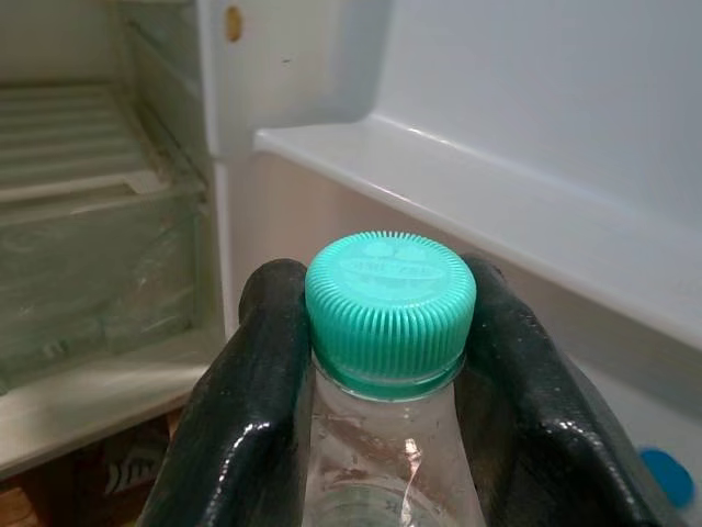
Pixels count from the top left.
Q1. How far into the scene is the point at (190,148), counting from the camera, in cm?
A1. Its depth is about 47.4 cm.

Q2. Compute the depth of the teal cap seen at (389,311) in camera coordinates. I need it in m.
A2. It's about 0.068 m away.

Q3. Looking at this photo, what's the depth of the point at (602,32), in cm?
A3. Roughly 17.4 cm.

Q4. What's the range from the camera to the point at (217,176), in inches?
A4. I'd estimate 9.7 in.

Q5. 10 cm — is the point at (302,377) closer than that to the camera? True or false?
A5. true

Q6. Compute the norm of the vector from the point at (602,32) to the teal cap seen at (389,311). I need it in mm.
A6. About 172 mm apart.

